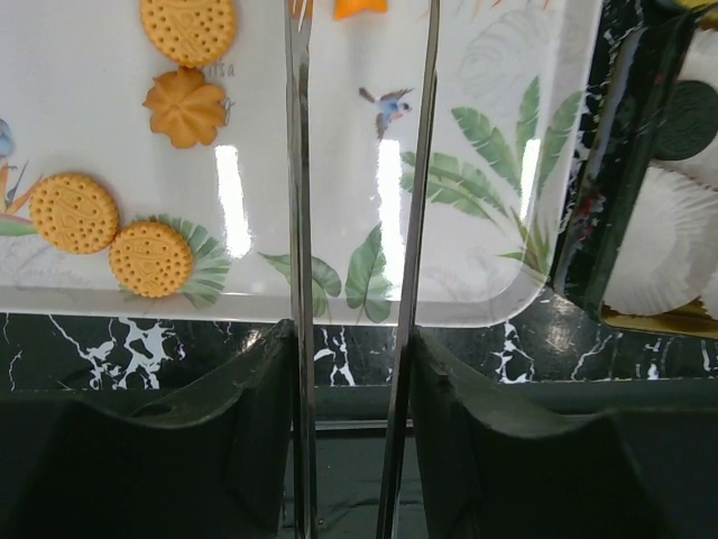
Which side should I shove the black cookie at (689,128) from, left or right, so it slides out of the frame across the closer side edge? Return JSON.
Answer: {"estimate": "left"}
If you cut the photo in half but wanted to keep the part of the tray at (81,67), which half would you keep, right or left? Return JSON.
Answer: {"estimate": "left"}
